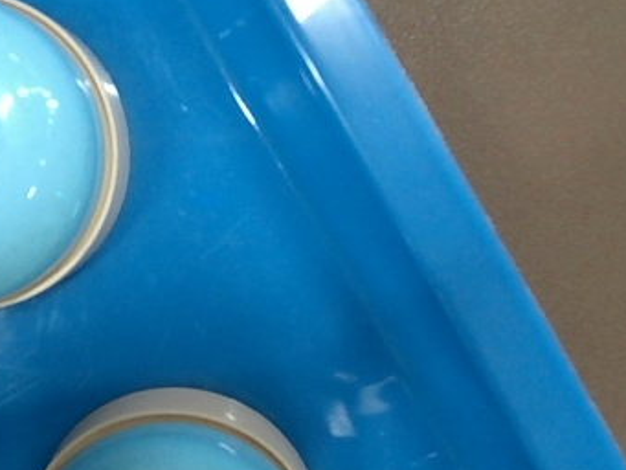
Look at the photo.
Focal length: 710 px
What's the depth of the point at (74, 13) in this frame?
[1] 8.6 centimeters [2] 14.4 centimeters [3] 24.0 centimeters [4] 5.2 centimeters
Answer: 2
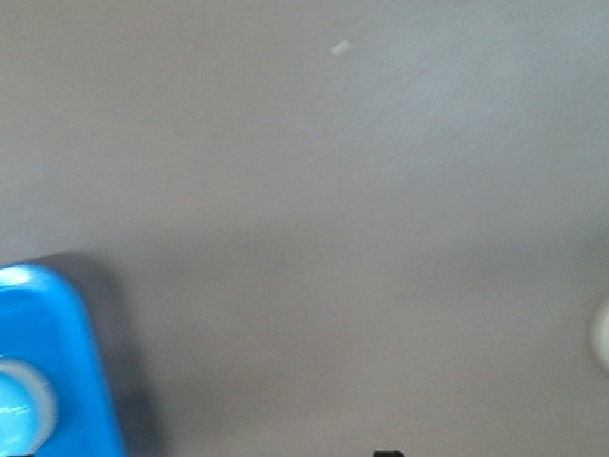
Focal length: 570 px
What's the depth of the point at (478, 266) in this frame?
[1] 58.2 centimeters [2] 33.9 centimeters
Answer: 2
